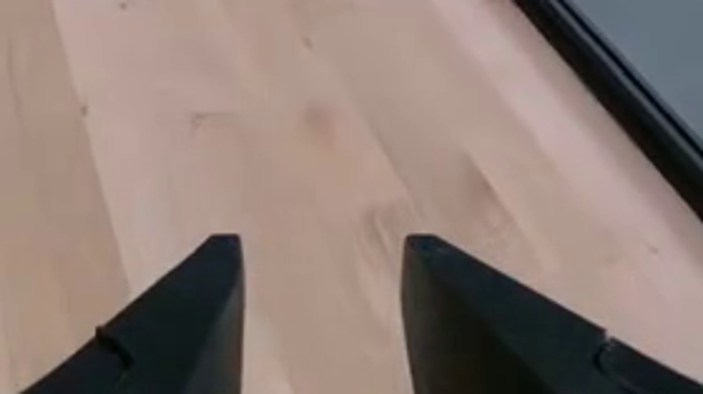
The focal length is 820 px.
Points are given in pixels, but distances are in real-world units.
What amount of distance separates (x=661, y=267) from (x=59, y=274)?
0.921 ft

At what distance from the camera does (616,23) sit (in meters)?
2.39

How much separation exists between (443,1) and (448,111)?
0.362 ft

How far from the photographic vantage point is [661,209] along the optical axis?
0.44 m

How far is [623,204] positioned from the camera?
43.7 centimetres

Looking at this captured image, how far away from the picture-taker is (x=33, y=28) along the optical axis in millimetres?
375

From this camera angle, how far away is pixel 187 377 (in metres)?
0.07

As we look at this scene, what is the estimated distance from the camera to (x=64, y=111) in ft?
1.14

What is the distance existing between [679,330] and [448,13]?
0.738ft

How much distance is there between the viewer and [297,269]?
0.34 m

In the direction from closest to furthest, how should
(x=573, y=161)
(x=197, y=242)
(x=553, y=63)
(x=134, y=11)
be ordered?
(x=197, y=242) → (x=134, y=11) → (x=573, y=161) → (x=553, y=63)

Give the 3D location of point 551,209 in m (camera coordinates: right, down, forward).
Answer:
(0.095, 0.005, 0.416)

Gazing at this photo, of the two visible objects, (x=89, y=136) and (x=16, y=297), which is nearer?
(x=16, y=297)

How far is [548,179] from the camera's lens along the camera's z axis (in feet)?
1.41

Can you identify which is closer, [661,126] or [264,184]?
[264,184]

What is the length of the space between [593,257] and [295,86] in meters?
0.16

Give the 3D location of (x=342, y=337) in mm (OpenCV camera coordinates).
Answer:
(-5, 54, 321)

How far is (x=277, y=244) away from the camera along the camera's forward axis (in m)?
0.34

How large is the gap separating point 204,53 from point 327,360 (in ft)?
0.57

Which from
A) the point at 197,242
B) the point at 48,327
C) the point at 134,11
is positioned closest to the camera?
the point at 48,327

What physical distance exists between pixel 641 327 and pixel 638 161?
0.12m

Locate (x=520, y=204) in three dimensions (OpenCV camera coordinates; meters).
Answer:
(0.080, 0.003, 0.409)

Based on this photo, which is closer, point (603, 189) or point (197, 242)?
point (197, 242)
